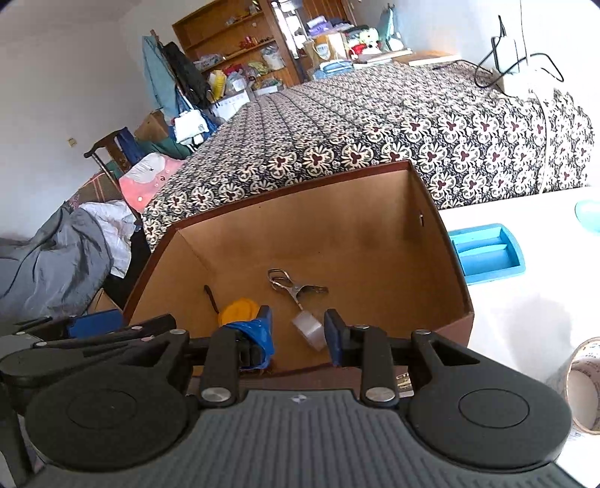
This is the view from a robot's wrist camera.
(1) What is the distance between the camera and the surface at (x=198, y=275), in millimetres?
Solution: approximately 394 mm
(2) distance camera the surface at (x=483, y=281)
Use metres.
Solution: approximately 0.259 m
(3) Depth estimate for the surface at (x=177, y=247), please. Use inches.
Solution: approximately 14.1 in
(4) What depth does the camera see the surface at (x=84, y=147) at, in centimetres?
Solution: approximately 191.5 cm
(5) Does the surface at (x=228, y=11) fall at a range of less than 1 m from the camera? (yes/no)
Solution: no
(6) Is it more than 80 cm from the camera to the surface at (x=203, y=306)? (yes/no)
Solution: no
